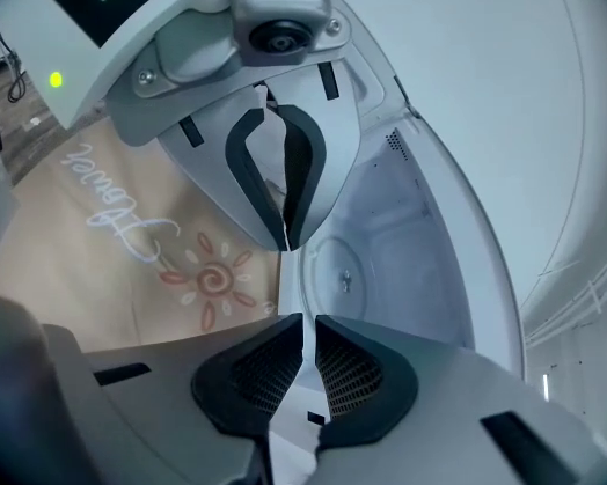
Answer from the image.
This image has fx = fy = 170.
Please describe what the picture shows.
The picture shows grey gripper jaws with black pads in front of an open white compartment resembling a microwave, beside a tan surface bearing white lettering and a reddish floral drawing.
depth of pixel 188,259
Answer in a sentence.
In this image, the depth of pixel 188,259 is roughly 0.176 meters.
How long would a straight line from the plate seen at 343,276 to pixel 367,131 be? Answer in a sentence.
distance from the plate seen at 343,276 to pixel 367,131 is roughly 0.237 meters
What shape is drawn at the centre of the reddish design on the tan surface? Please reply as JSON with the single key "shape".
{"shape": "spiral"}
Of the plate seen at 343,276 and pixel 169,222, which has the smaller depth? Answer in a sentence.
Looking at the plate seen at 343,276 and pixel 169,222, what sits nearer the lens is pixel 169,222.
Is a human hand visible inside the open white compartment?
No, it is not.
